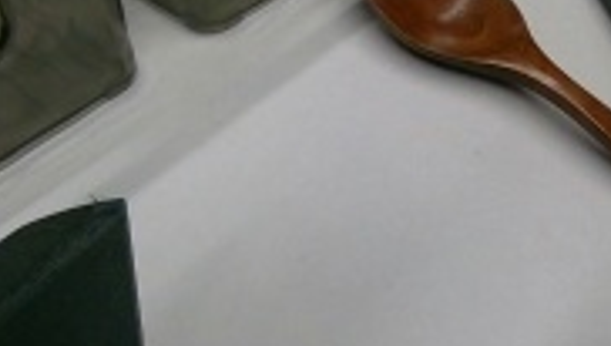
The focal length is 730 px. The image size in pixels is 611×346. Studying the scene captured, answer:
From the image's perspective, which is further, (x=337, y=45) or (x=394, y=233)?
(x=337, y=45)

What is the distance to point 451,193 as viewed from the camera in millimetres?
192

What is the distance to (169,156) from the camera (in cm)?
20.5

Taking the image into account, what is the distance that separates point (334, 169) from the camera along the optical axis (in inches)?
7.85

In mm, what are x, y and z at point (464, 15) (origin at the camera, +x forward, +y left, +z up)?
(221, -50, 49)

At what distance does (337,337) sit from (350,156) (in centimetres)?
5.6

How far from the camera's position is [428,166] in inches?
7.81

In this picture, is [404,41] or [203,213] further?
[404,41]

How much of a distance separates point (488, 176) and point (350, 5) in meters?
0.084

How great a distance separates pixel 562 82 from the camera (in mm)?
201

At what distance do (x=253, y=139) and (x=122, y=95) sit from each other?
42 mm

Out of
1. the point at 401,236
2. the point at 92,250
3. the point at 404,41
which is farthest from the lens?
the point at 404,41

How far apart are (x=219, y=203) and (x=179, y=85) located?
0.047 m

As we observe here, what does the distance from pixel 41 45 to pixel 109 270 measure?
0.405ft

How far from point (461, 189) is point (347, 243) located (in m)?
0.035

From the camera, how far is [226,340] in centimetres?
16.8

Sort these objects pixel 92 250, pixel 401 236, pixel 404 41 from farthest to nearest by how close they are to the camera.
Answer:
pixel 404 41, pixel 401 236, pixel 92 250

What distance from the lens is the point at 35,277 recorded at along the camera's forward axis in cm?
7.4

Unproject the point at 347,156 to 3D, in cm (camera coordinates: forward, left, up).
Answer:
(20.2, -1.2, 0.5)

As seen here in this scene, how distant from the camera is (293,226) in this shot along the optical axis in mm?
188

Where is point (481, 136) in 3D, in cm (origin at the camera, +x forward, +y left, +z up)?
(20.5, -5.1, 1.1)

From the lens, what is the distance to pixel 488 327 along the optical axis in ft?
0.541

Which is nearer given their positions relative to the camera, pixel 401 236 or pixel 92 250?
pixel 92 250
